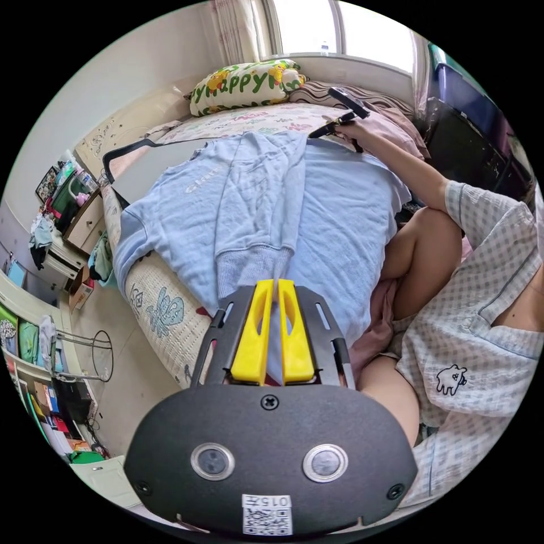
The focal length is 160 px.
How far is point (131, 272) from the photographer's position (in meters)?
0.26

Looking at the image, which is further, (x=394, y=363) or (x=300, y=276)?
(x=394, y=363)

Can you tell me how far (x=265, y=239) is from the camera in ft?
0.69

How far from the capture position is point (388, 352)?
0.39 metres

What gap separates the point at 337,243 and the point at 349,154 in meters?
0.30

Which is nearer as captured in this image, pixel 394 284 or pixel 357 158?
pixel 357 158

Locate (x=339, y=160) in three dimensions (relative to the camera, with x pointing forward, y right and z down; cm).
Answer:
(29.8, 15.3, -27.2)

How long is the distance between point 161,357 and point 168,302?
9.4cm

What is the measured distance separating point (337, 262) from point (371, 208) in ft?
0.46

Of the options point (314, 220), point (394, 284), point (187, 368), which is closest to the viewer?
point (187, 368)

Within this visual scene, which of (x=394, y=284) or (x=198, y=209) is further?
(x=394, y=284)

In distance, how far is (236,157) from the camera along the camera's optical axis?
344 millimetres

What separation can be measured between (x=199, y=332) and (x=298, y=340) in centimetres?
16.3

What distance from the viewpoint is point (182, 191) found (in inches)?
12.45

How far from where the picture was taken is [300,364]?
0.06 meters

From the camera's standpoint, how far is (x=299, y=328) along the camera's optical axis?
0.08 meters

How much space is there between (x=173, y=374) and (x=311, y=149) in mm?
565

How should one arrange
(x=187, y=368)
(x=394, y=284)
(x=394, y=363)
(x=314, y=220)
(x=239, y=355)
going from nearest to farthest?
(x=239, y=355) < (x=187, y=368) < (x=314, y=220) < (x=394, y=363) < (x=394, y=284)

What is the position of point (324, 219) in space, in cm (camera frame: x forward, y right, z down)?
(23.0, 7.7, -8.8)

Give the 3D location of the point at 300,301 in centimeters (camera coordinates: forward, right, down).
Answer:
(9.8, 1.6, 1.6)

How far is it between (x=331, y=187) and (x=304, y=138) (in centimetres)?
25.1

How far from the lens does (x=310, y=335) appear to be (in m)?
0.08

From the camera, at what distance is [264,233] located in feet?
0.72
